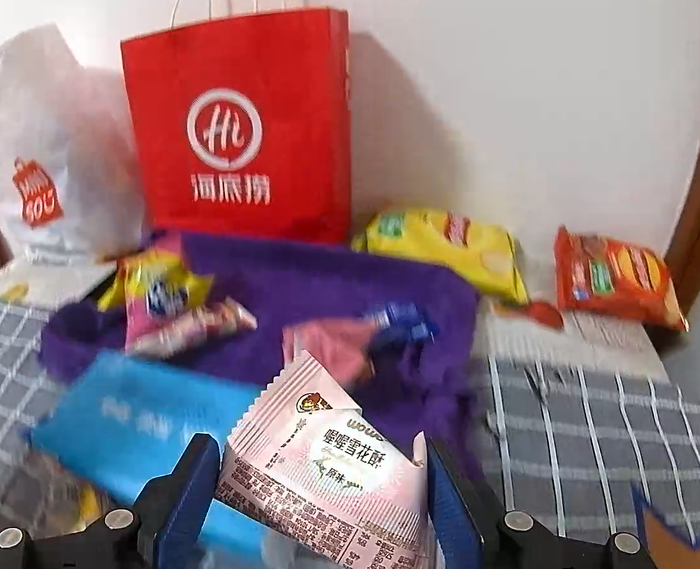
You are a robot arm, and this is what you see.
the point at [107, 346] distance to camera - 30.1cm
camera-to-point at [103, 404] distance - 18.6cm
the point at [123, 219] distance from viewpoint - 43.2cm
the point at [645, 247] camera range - 43.9cm
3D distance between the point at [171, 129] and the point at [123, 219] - 14.3cm
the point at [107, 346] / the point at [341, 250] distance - 24.1cm
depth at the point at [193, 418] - 18.4cm
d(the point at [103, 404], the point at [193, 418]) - 6.0cm
